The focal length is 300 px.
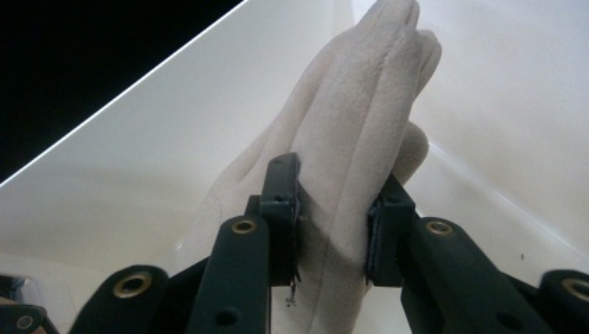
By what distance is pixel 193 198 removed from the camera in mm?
246

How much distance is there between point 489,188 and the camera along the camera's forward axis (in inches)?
8.39

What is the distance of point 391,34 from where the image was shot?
0.08 metres

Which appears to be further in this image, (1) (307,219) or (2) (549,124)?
(2) (549,124)

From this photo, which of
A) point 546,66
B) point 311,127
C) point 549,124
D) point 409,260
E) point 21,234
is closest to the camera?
point 409,260

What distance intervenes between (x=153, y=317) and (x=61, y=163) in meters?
0.17

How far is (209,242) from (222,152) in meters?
0.08

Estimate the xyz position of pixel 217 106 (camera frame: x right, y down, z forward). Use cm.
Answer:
(-5.3, -4.1, 20.8)

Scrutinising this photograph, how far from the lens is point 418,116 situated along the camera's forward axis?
24.6 centimetres

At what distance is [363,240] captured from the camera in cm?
7.9

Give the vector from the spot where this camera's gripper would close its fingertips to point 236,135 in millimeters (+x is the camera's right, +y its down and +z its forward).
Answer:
(-53, -30, 120)

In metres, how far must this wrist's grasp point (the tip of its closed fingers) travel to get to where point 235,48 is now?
0.12

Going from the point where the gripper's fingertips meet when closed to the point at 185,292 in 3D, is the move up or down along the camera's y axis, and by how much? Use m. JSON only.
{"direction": "down", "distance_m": 0.020}

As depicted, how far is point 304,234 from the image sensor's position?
0.273 feet

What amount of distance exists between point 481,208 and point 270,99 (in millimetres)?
170

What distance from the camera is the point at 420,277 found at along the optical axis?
0.06 m

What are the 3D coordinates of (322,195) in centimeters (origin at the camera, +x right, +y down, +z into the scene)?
(0.8, 0.8, 8.2)

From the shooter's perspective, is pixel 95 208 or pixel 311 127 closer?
pixel 311 127

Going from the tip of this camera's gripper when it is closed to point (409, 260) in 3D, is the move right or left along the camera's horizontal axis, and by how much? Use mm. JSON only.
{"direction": "right", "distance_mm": 18}

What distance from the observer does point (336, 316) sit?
0.283ft

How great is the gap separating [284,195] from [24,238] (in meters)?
0.20

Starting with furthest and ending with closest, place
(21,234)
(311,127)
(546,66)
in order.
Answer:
(546,66)
(21,234)
(311,127)

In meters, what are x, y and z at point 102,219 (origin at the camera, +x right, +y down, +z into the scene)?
(-0.135, 0.037, 0.211)

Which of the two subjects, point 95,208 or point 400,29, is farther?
point 95,208

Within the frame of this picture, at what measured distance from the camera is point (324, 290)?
0.08m

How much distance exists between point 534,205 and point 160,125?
0.25 m

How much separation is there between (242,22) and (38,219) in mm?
174
